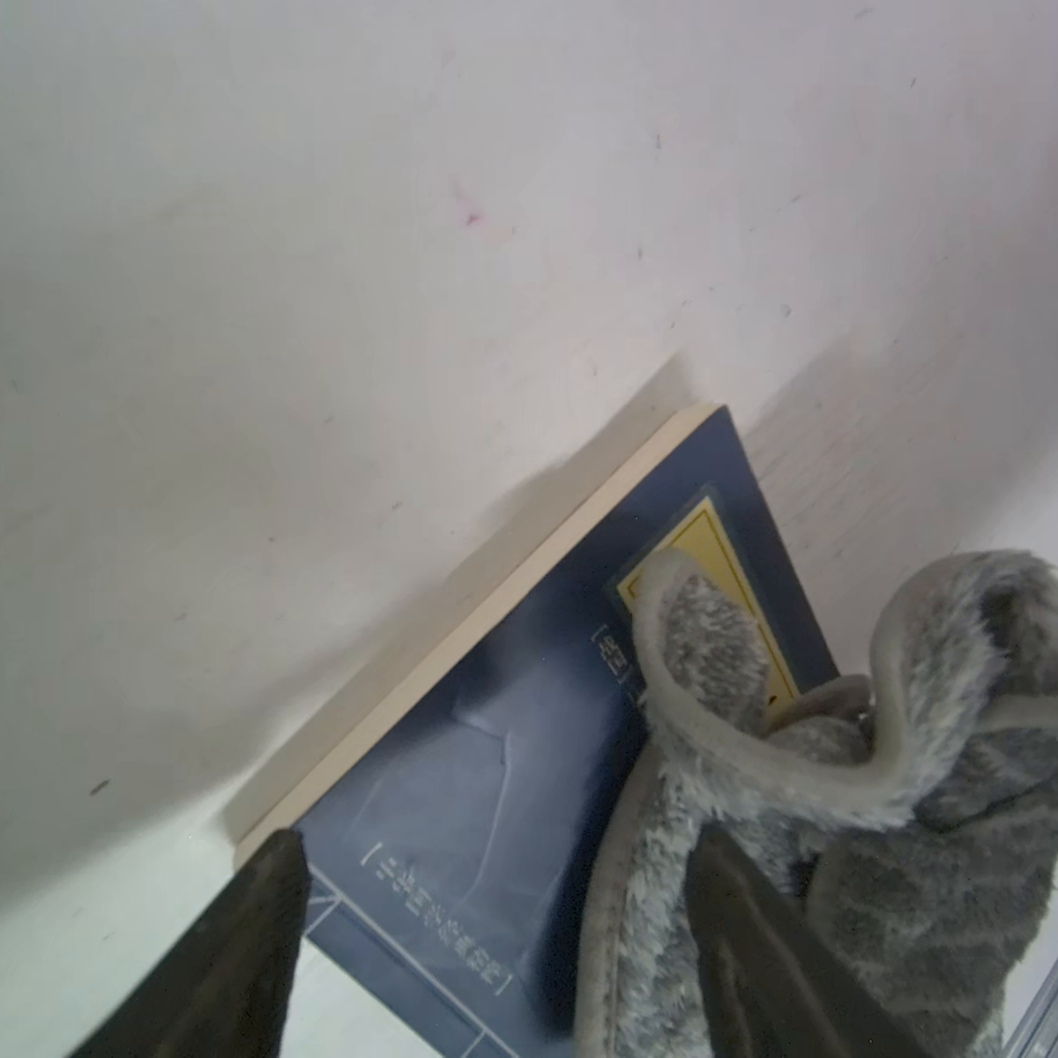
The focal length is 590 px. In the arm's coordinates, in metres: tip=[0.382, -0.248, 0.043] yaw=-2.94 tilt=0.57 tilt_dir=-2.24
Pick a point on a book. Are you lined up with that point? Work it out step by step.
Book: at (450, 813)
Going straight down, the gripper lands at: (443, 773)
Error right in the picture ≈ 0.001 m
Error up in the picture ≈ -0.008 m
Picture right, in the arm's axes = (cos(yaw), sin(yaw)) = (cos(-2.94), sin(-2.94)) = (-0.980, -0.200)
Picture up, in the arm's axes = (-sin(yaw), cos(yaw)) = (0.200, -0.980)
Move = error right · picture right + error up · picture up = 0.001 · (-0.980, -0.200) + (-0.008) · (0.200, -0.980) = (-0.003, 0.008) m
Target = tip + move = (0.382, -0.248) + (-0.003, 0.008) = (0.379, -0.240) m
Length of the move = √((-0.003)² + 0.008²) = 0.009 m
Lined up (within 0.02 m)? 0.009 < 0.02, so yes
